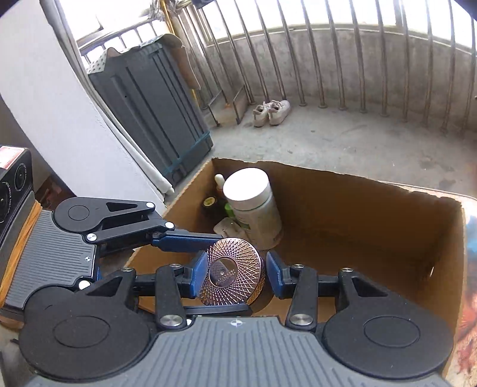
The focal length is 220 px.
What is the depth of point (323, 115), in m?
1.214
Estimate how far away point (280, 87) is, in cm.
135.0
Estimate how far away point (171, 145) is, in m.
1.055
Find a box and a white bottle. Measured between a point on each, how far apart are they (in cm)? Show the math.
Box: pixel (405, 239), depth ≈ 18.7 cm
White bottle: pixel (247, 190), depth ≈ 23.3 cm
Offset across the image ≈ 17.8 cm
Depth offset = 23.3 − 18.7 = 4.6 cm
Distance = √(offset across the image² + depth offset²) = √(17.8² + 4.6²) = 18.4 cm
